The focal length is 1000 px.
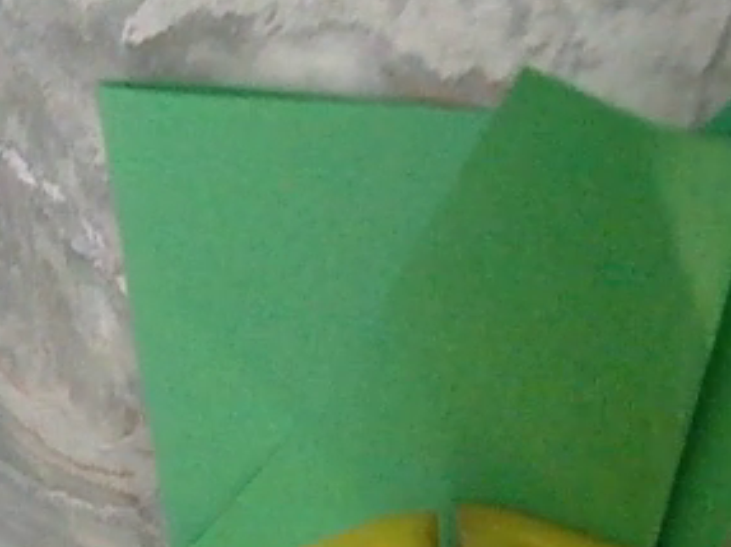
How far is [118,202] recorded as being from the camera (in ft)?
0.39

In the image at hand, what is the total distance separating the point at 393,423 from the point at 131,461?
5.5cm

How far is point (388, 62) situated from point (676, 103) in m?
0.03

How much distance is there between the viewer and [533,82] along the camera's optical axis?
2.97 inches

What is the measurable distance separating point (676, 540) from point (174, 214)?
0.205 feet

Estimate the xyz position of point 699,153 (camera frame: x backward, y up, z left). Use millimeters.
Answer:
(-67, 8, -23)

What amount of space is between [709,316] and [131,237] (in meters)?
0.07

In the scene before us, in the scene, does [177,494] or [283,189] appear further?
[177,494]

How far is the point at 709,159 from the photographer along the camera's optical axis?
66 millimetres

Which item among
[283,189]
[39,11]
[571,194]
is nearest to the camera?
[571,194]

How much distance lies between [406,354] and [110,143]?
0.153 ft

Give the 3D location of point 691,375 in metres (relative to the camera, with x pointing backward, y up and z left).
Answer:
(-0.073, -0.008, -0.024)

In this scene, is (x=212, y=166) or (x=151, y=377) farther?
(x=151, y=377)

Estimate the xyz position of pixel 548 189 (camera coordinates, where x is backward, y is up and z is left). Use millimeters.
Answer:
(-77, 7, -14)

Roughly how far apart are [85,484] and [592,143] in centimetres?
10.5

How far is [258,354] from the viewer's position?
0.356 ft

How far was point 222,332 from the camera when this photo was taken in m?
0.11

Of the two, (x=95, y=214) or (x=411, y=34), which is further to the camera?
(x=95, y=214)

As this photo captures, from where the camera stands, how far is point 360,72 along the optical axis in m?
0.09

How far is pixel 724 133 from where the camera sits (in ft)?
0.22

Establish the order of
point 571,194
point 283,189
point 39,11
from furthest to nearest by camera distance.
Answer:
point 39,11 → point 283,189 → point 571,194

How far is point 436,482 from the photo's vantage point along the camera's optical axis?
96 millimetres

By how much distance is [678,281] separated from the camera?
0.07 meters
